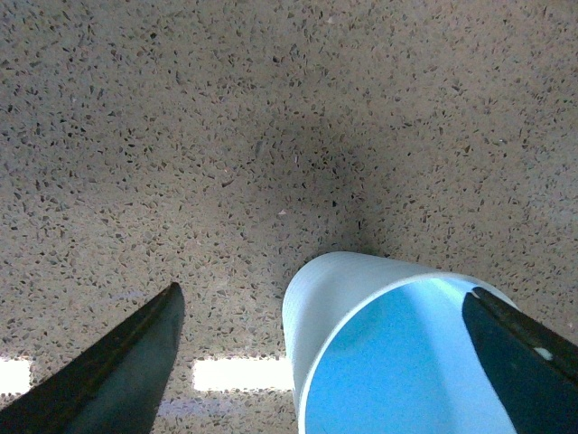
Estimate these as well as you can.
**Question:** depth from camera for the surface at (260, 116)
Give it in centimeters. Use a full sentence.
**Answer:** From the viewpoint of this photo, the surface at (260, 116) is 17cm away.

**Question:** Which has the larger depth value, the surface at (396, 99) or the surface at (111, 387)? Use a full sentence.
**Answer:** Of the surface at (396, 99) and the surface at (111, 387), the one with the larger depth is the surface at (396, 99).

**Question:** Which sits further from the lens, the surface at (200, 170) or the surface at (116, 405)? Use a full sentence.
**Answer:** When the surface at (116, 405) and the surface at (200, 170) are compared by camera distance, the farther is the surface at (200, 170).

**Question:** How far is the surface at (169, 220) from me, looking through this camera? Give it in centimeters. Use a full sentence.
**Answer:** The z-distance from the camera to the surface at (169, 220) is 16cm.

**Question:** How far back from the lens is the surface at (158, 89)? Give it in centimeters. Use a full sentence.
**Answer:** As far as I can tell, the surface at (158, 89) is 16cm from the camera.

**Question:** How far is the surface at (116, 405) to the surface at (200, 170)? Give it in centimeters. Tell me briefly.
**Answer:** The surface at (116, 405) and the surface at (200, 170) are 11cm apart.

